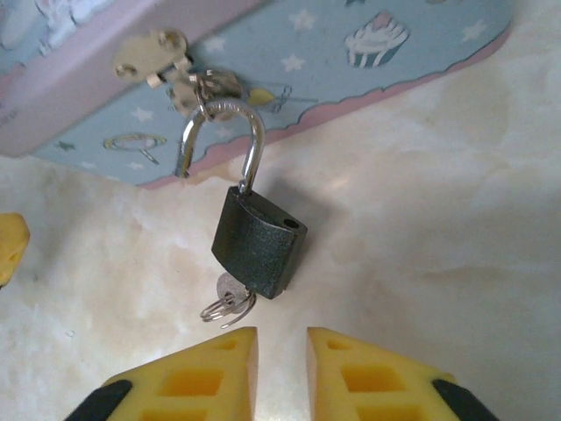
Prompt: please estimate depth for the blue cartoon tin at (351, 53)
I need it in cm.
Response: Around 9.7 centimeters.

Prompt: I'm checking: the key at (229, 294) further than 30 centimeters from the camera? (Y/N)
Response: N

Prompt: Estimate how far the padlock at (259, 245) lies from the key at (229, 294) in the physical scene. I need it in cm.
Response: Somewhere around 3.6 centimeters.

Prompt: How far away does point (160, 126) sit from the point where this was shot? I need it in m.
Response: That's 0.121 meters.

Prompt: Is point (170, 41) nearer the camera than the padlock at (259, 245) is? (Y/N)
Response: Y

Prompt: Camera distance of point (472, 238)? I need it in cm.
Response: 9.8 centimeters.

